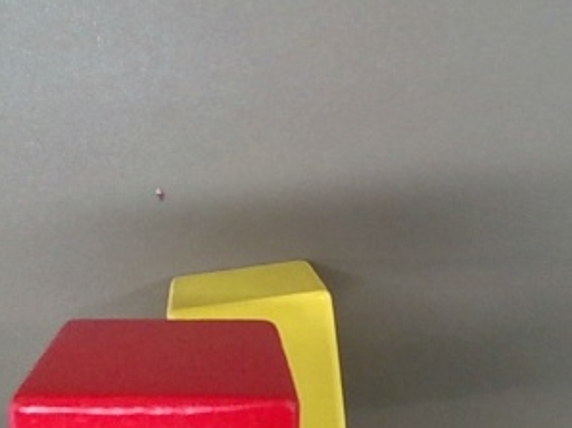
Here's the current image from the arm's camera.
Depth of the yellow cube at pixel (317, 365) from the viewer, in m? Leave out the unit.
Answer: 0.22
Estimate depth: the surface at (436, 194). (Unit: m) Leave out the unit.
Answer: 0.27
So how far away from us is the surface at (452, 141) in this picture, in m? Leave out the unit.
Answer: 0.27
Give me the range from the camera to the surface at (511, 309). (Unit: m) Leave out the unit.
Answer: 0.28
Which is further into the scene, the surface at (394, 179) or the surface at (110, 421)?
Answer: surface at (394, 179)
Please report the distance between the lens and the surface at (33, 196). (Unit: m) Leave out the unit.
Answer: 0.25
